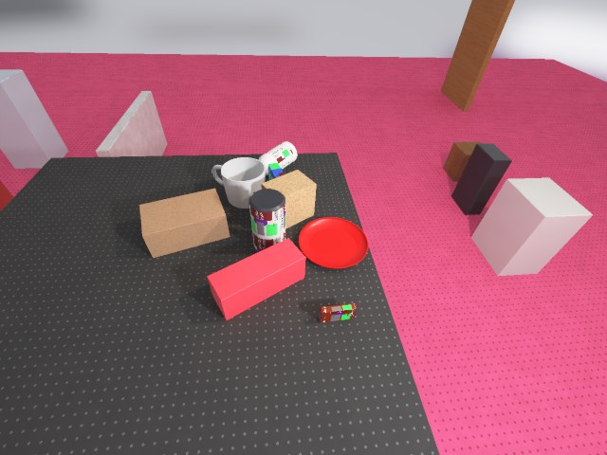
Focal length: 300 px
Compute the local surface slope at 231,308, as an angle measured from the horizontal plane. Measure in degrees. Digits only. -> 90
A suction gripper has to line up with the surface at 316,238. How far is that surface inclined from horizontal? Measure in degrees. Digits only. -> 1
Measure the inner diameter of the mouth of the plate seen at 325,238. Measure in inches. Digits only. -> 6
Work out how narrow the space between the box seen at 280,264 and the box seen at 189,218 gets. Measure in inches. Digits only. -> 5
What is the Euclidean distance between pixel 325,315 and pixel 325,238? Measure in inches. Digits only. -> 8
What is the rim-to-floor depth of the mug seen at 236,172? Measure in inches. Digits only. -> 3
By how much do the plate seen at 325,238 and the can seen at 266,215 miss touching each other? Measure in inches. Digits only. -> 1
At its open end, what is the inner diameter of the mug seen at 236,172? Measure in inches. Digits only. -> 4
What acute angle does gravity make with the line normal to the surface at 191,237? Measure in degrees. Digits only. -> 90
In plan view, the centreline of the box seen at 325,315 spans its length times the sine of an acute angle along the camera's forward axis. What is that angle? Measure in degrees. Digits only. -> 9
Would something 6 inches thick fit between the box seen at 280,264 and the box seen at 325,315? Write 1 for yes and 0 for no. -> 0
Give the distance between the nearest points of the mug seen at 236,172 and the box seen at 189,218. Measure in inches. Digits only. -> 1
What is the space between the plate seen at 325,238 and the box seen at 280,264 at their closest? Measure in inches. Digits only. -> 1
